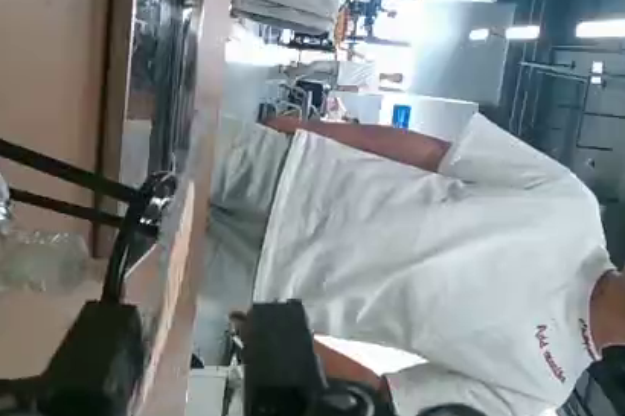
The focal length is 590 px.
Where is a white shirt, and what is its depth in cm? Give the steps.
Location: (467, 267)
Edge pixels: (265, 240), (590, 290)
Size in the image = sqrt((590 - 265)^2 + (290 - 240)^2) = 329 px
True size: about 52.7 cm
Depth = focal length * true size / size in the image = 590 * 52.7 / 329 = 94.5 cm
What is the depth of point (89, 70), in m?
0.428
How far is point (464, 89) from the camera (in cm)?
563.2
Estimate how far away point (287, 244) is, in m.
1.005
